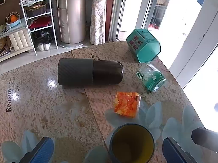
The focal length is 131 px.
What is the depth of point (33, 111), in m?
0.323
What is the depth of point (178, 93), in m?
0.411
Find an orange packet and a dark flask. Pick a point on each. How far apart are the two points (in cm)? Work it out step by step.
Orange packet: pixel (127, 105), depth ≈ 30.0 cm
Dark flask: pixel (90, 73), depth ≈ 32.6 cm
Difference across the image ≈ 12.2 cm
Depth difference = 32.6 − 30.0 = 2.6 cm
Distance = √(difference across the image² + depth difference²) = √(12.2² + 2.6²) = 12.5 cm
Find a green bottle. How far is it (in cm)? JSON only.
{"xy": [152, 77], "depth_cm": 35.4}
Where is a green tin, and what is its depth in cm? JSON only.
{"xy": [143, 45], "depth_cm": 38.5}
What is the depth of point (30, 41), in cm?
133.0
